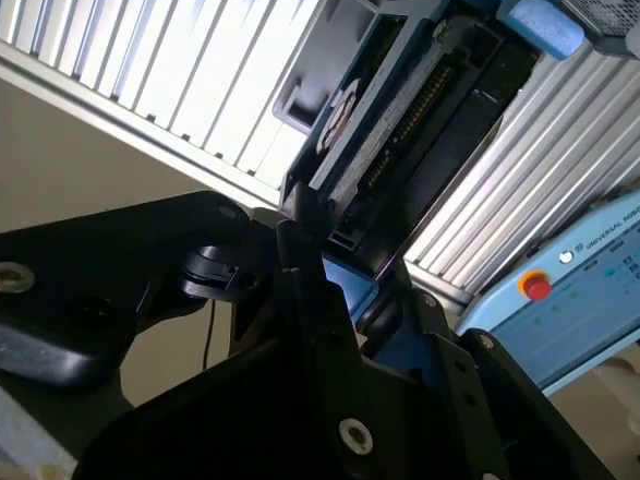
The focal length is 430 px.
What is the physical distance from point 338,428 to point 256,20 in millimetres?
438

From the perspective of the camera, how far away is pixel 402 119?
4.90 inches

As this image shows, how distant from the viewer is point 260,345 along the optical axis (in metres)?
0.09

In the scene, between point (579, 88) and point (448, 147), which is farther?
point (579, 88)

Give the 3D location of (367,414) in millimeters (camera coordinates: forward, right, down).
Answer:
(70, 8, 28)

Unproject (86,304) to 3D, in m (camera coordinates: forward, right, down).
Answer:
(0.069, -0.038, 0.010)

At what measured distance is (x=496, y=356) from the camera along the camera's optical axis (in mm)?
107

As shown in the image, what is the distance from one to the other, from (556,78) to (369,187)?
42.9 centimetres

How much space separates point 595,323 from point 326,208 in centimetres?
57.8

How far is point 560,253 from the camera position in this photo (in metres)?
0.51

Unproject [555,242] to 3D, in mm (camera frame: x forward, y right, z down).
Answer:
(510, 282, 3)

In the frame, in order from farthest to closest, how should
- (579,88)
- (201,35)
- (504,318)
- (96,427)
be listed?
(504,318), (579,88), (201,35), (96,427)

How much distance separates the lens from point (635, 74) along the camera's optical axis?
1.485ft

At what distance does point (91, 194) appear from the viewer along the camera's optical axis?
1368mm

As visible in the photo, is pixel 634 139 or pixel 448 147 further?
pixel 634 139

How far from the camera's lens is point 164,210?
100 mm

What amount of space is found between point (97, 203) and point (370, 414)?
4.933 ft

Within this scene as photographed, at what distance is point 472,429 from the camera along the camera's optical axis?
0.251 feet

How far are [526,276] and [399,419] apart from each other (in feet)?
1.66

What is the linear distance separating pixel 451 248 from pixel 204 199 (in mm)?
482

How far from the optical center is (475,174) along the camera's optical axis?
1.647ft

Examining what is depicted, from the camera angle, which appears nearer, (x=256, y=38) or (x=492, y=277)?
(x=256, y=38)

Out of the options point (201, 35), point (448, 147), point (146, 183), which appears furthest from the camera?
point (146, 183)
